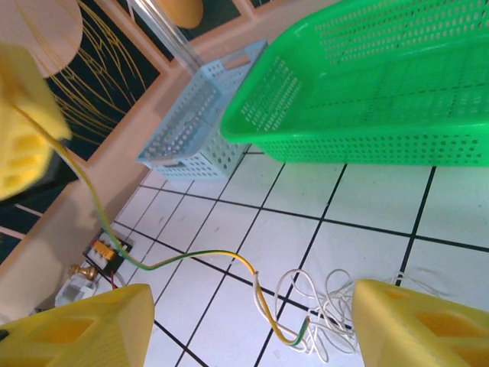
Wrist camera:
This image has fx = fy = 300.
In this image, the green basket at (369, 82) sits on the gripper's right.
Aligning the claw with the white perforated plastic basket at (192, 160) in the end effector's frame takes 8.7 centimetres left and 11.0 centimetres down.
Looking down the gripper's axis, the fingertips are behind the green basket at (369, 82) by 39.8 centimetres.
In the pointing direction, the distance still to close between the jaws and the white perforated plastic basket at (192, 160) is 39.2 centimetres.
